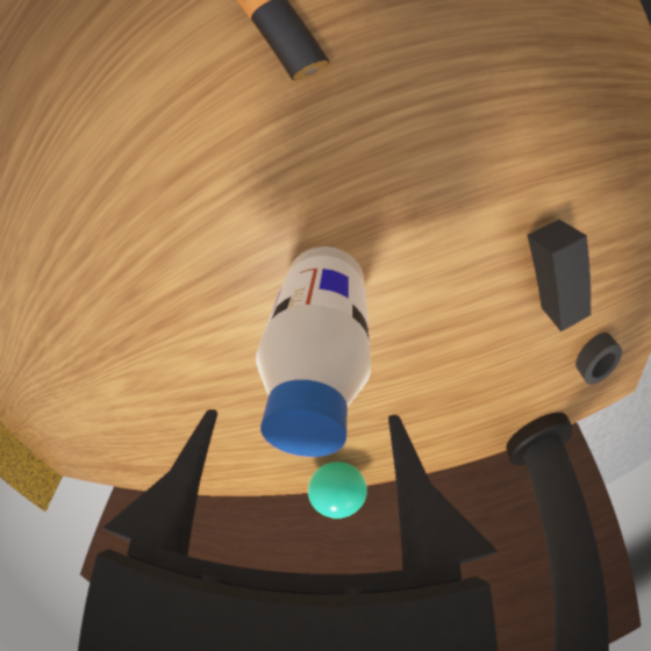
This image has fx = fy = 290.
Input: How distant is the bottle from the gripper fingertips? Measure in cm. Leave out the unit.
Output: 2.7
Input: How far sideways must you move the gripper to be aligned with the block? Measure in cm. Leave out the unit. Count right as positive.
Output: +14.9
Input: Is the roll of tape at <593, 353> on the left or right of the gripper as seen in the photo?
Output: right
Input: Which direction and how far sideways to align the fingertips with the battery? Measure in cm. Leave out the unit. Use signs: + is right.
Output: -0.9
Input: how far ahead along the gripper direction is the battery
Measure in cm. Leave out the unit.
Output: 8.3
Input: Along the approach direction, how far must the gripper still advance to reach the block? Measure in cm. Leave out the unit.
Output: 6.1
Input: Estimate how far the ball sits to the left or right of the gripper tips. Measure in cm. Leave out the unit. Count right as positive.
Output: +2.1
Input: Lateral offset direction of the surface at <362, 165> relative to the TCP: left or right?
Output: right
